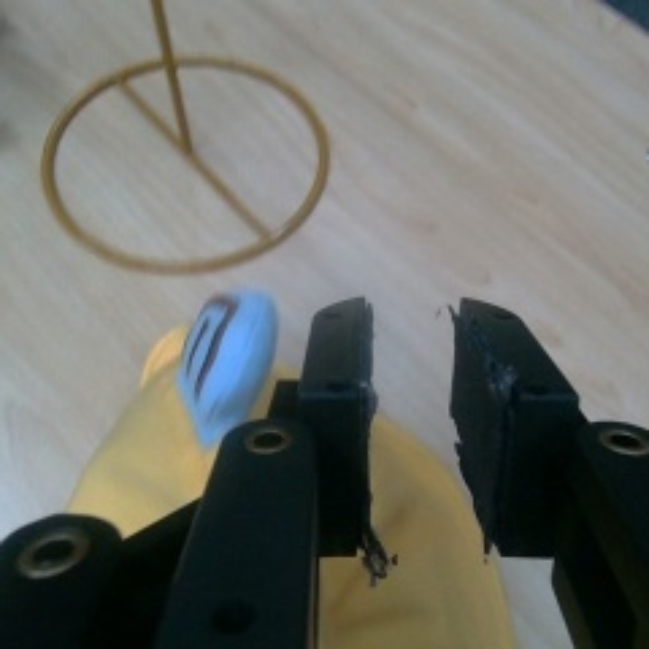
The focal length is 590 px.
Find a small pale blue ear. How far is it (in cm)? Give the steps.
Location: (228, 347)
Edges: (200, 436), (249, 290)
Size in pixels = √((249 − 200)² + (436 − 290)²) = 154 px
Actual size ≈ 3.9 cm
Depth = focal length × actual size ÷ size in pixels = 590 × 3.9 ÷ 154 = 14.9 cm
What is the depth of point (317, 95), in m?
0.37
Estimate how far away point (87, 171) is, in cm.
33.2
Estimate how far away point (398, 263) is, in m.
0.32
